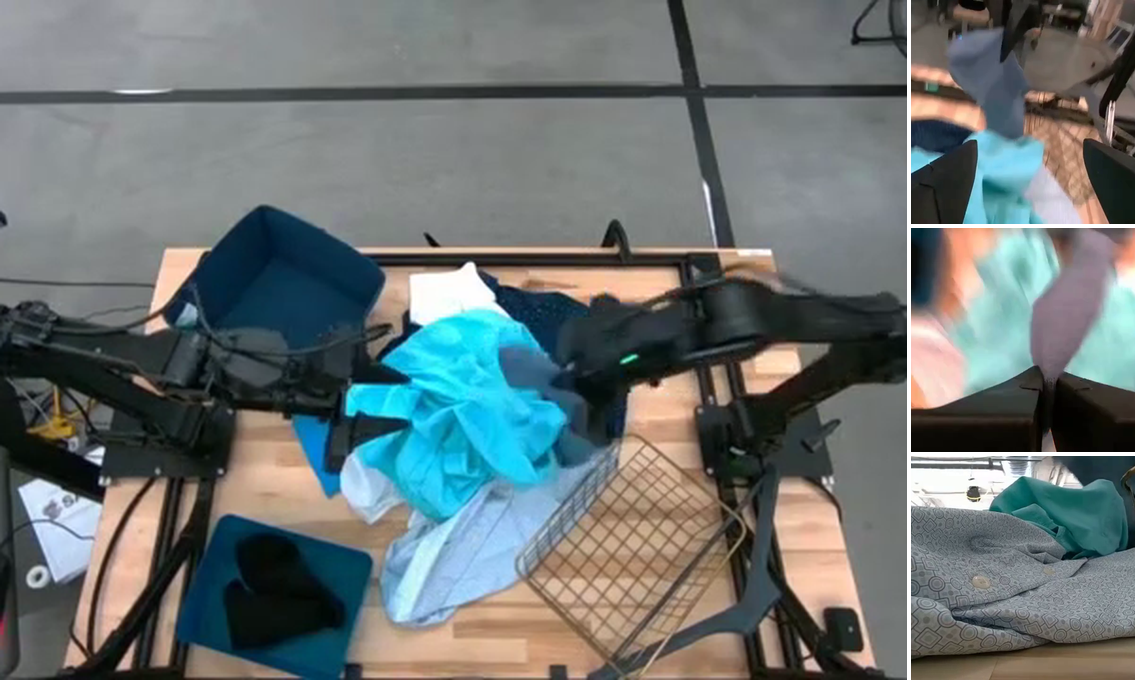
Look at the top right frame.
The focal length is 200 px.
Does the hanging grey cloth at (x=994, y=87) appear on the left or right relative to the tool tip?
left
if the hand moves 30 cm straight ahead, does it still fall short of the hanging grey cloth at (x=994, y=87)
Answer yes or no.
No.
